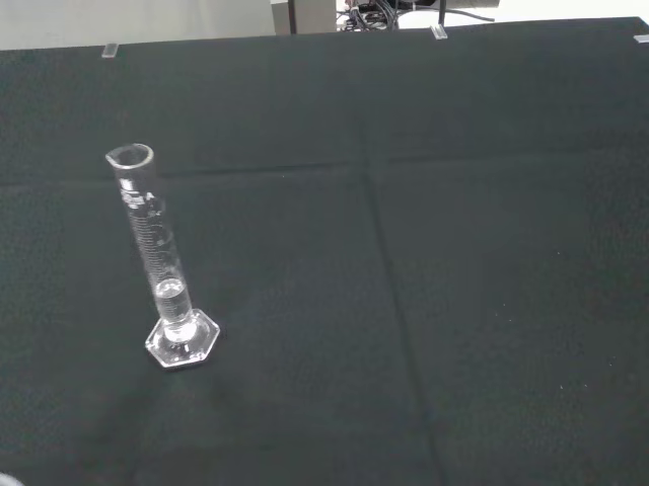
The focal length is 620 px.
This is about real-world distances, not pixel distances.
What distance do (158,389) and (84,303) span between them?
4.97 inches

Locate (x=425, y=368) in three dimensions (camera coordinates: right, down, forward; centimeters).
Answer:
(8.2, 10.4, 51.6)

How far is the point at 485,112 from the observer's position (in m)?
0.796

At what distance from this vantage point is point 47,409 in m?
0.493

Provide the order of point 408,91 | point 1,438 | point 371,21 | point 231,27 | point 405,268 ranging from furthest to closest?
1. point 371,21
2. point 231,27
3. point 408,91
4. point 405,268
5. point 1,438

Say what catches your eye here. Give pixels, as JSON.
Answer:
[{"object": "tall clear glass graduated cylinder", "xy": [163, 263]}]

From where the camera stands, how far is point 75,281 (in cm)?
59.2

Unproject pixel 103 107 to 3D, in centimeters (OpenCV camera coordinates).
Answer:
(-29.2, -17.9, 81.6)

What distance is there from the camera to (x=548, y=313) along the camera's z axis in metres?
0.557

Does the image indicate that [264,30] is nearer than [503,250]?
No

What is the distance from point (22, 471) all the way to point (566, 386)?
42.0 centimetres

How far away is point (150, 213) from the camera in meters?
0.426

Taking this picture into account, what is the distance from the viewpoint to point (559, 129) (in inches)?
30.22

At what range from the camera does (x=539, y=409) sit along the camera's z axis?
488 millimetres

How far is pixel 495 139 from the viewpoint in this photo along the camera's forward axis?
754mm

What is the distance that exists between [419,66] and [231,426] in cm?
60.3

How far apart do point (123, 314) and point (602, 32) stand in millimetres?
814

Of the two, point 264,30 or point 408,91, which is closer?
point 408,91
